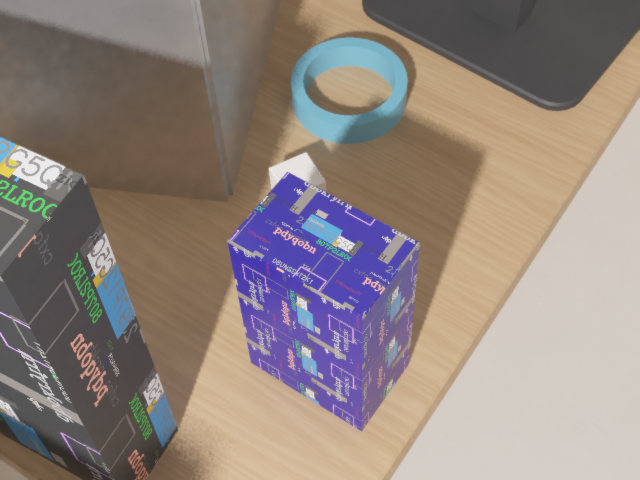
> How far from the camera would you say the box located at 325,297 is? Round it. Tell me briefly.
The box located at 325,297 is at a depth of 58 centimeters.
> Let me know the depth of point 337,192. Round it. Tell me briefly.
Seen from the camera, point 337,192 lies at a depth of 82 centimeters.
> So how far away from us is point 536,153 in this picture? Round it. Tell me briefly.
The distance between the lens and point 536,153 is 83 centimeters.
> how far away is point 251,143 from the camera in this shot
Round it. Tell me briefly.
The estimated depth of point 251,143 from the camera is 85 centimeters.
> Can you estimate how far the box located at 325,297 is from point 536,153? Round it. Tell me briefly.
The segment joining point 536,153 and the box located at 325,297 has a length of 32 centimeters.
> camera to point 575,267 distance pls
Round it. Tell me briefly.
The camera is separated from point 575,267 by 169 centimeters.
